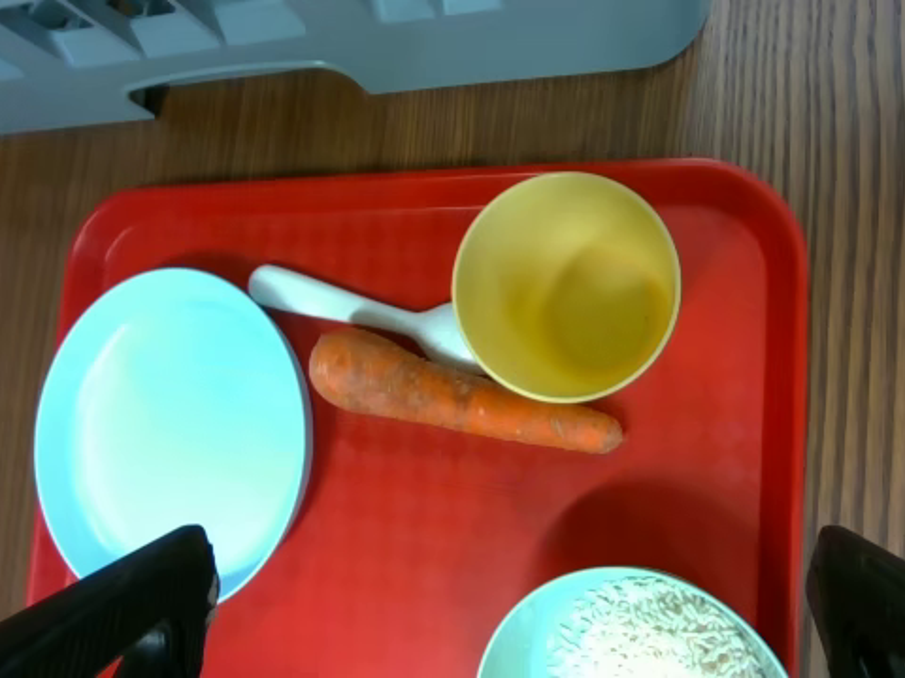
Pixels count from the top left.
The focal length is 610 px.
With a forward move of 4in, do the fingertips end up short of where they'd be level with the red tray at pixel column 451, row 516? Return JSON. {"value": true}
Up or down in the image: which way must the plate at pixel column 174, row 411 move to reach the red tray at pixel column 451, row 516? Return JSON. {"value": "down"}
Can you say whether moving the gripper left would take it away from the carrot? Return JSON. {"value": false}
